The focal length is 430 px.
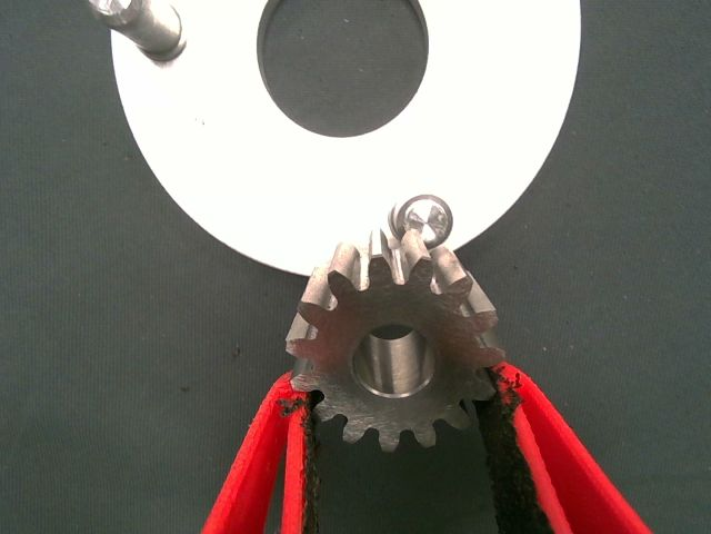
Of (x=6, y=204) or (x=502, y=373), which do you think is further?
(x=6, y=204)

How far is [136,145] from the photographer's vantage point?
13.9 cm

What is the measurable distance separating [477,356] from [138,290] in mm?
121

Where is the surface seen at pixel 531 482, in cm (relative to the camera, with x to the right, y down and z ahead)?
(2.7, 3.2, 6.6)

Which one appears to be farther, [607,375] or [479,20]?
[607,375]

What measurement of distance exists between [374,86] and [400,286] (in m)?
0.085

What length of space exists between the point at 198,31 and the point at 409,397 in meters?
0.123

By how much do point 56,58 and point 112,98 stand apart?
0.069ft

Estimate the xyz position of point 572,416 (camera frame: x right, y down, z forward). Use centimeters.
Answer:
(7.7, 5.1, 15.3)

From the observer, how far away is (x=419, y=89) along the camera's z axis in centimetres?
13.3

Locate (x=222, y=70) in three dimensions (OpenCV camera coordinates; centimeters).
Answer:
(-4.2, -6.3, 13.2)

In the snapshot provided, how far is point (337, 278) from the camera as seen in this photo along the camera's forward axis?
0.074 metres

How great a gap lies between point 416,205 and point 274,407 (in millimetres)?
67

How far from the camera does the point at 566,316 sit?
14.7cm

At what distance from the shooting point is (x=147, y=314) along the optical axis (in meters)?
0.150

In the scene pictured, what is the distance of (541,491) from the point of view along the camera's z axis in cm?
6.4

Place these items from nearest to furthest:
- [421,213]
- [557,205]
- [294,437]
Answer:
[294,437] → [421,213] → [557,205]

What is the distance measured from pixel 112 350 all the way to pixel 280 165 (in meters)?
0.090

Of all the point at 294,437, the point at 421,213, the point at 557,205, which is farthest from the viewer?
the point at 557,205

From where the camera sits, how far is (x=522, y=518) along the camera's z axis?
0.068 m

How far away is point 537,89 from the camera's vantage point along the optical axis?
13.0 cm

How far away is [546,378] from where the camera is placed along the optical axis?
151 millimetres

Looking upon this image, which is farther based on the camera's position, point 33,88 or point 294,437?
point 33,88
